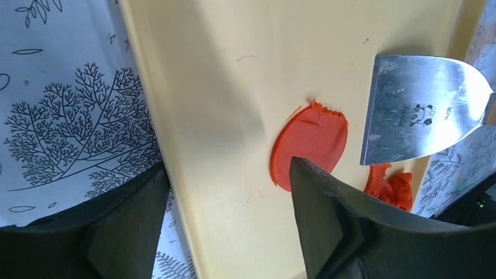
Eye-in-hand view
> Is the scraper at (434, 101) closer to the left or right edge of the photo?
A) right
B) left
A) right
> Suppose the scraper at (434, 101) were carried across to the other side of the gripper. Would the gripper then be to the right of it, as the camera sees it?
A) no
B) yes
B) yes
